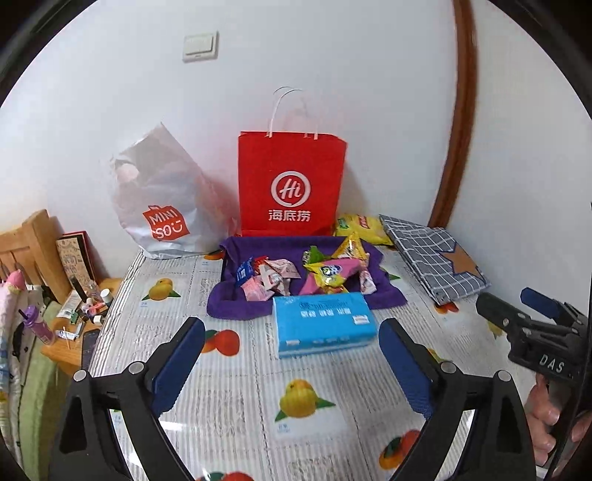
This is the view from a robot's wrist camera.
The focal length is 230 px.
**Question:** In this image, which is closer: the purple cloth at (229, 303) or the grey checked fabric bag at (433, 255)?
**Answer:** Between the purple cloth at (229, 303) and the grey checked fabric bag at (433, 255), the one more in the foreground is the purple cloth.

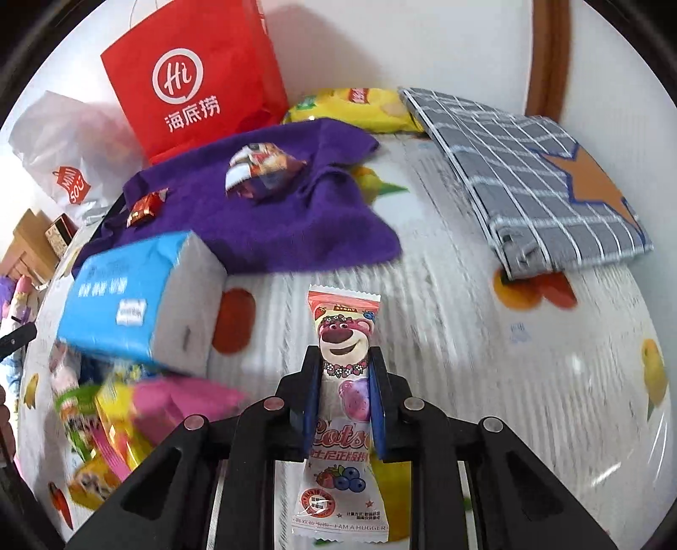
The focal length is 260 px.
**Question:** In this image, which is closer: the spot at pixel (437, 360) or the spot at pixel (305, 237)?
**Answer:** Between the spot at pixel (437, 360) and the spot at pixel (305, 237), the one more in the foreground is the spot at pixel (437, 360).

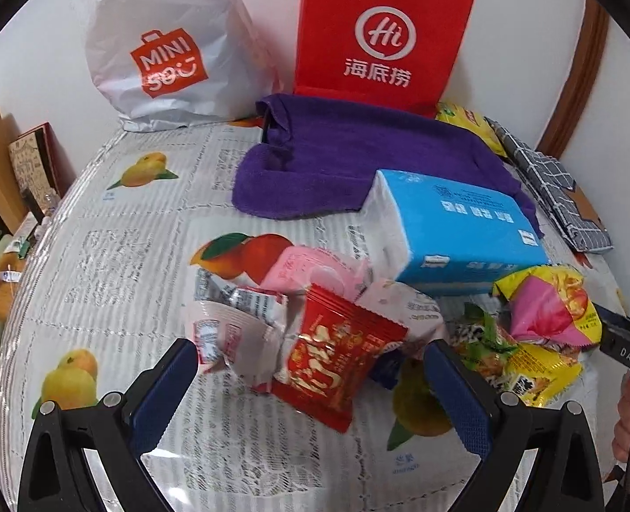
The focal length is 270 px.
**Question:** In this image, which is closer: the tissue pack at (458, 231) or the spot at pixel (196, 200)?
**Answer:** Between the tissue pack at (458, 231) and the spot at pixel (196, 200), the one more in the foreground is the tissue pack at (458, 231).

